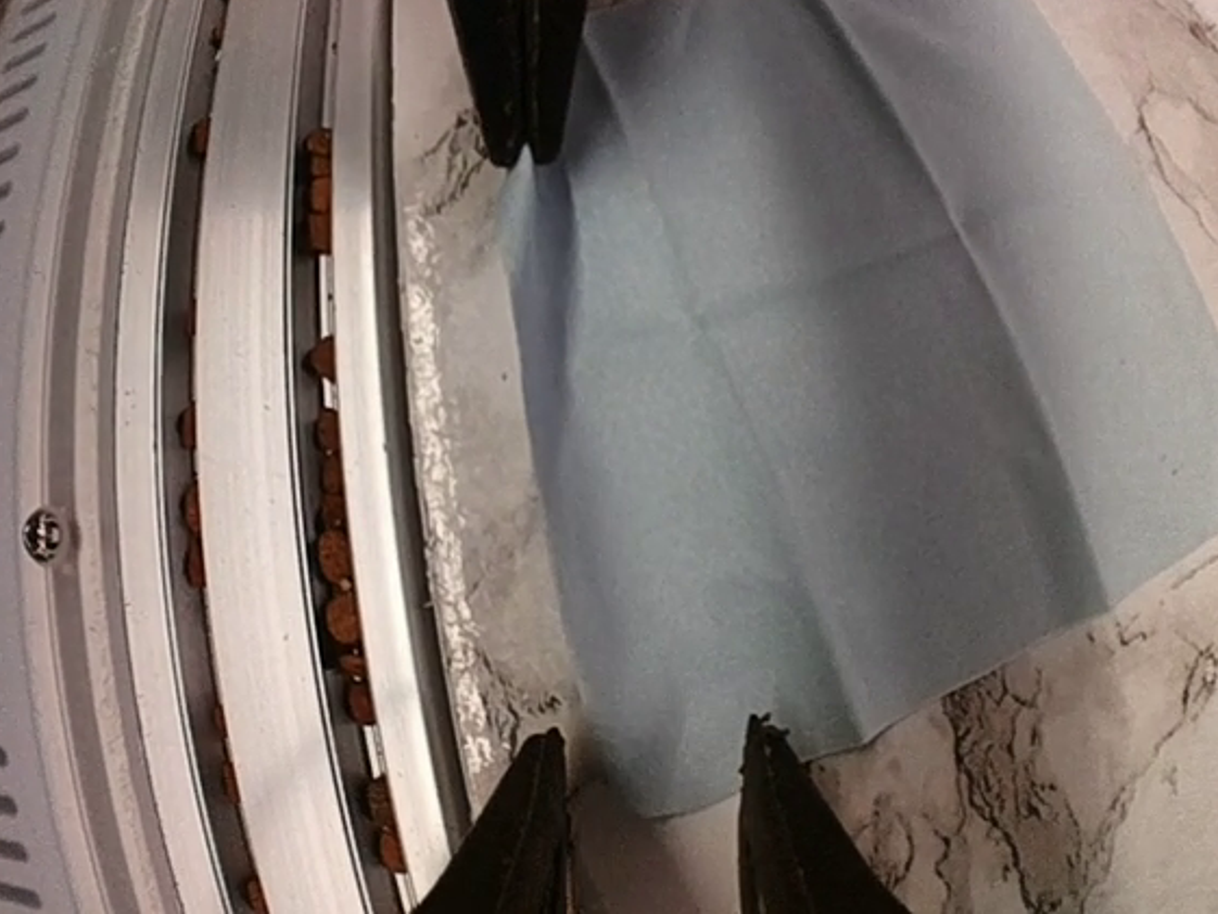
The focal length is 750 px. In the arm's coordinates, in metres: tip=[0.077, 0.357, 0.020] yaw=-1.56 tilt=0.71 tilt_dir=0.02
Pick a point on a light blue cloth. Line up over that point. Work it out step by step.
Light blue cloth: at (882, 387)
Going straight down, the gripper lands at: (652, 752)
Error right in the picture ≈ 0.038 m
Error up in the picture ≈ 0.056 m
Picture right, in the arm's axes = (cos(yaw), sin(yaw)) = (cos(-1.56), sin(-1.56)) = (0.011, -1.000)
Picture up, in the arm's axes = (-sin(yaw), cos(yaw)) = (1.000, 0.011)
Move = error right × picture right + error up × picture up = 0.038 × (0.011, -1.000) + 0.056 × (1.000, 0.011) = (0.056, -0.037) m
Goal = tip + move = (0.077, 0.357) + (0.056, -0.037) = (0.133, 0.320) m
Distance to move = √(0.056² + (-0.037)²) = 0.067 m
Lined up before moving (within 0.02 m)? 0.067 ≥ 0.02, so no
